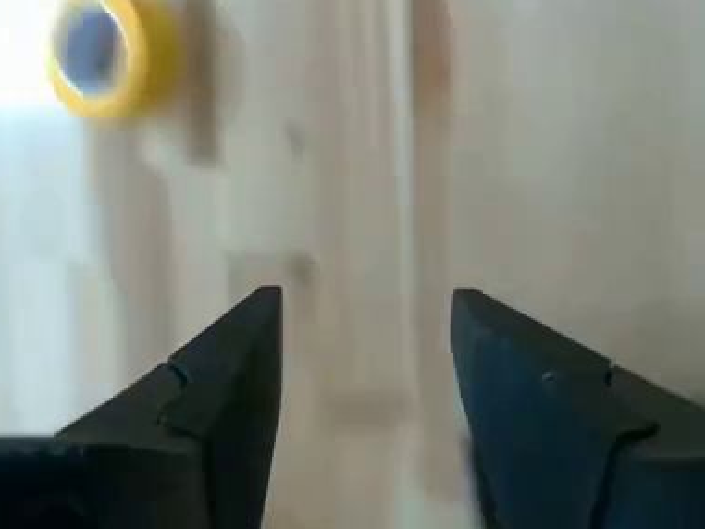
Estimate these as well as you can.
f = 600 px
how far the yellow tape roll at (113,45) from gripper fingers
about 20.8 cm

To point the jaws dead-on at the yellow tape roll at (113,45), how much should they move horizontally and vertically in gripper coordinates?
left: 9.8 cm / up: 3.7 cm

